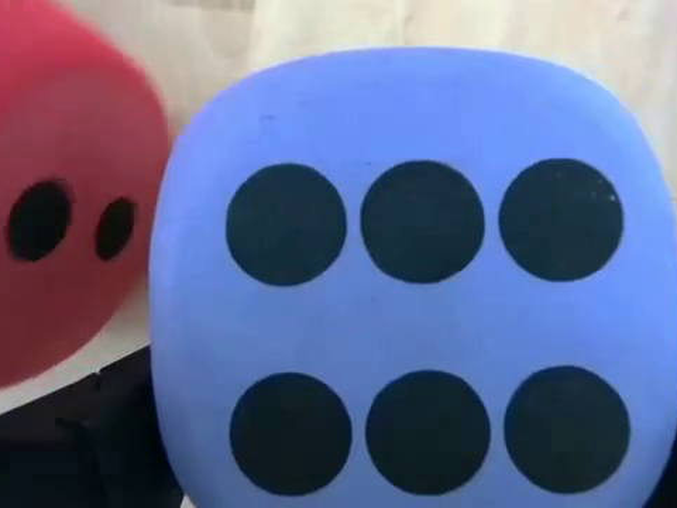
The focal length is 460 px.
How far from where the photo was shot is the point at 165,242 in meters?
0.065

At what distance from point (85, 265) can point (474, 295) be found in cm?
9.7

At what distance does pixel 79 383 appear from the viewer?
0.239ft

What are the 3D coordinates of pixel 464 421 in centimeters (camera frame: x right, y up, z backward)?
(1.7, -2.3, -6.2)

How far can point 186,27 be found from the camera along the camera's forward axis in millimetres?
148

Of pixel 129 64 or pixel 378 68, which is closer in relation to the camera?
pixel 378 68

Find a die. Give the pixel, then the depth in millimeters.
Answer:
[179, 409], 66 millimeters

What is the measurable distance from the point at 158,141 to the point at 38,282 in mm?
51

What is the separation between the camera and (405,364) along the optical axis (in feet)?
0.203

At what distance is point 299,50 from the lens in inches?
5.76

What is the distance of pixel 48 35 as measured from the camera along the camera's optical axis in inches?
3.53

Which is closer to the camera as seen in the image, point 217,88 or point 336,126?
point 336,126

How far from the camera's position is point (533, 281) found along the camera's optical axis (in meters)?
0.061

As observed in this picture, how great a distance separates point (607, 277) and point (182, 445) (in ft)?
0.209

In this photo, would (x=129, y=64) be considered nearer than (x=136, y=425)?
No

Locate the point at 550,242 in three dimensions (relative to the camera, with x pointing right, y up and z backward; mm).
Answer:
(28, 2, -61)

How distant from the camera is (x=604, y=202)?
6.1 centimetres

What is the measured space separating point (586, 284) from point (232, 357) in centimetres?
4.9
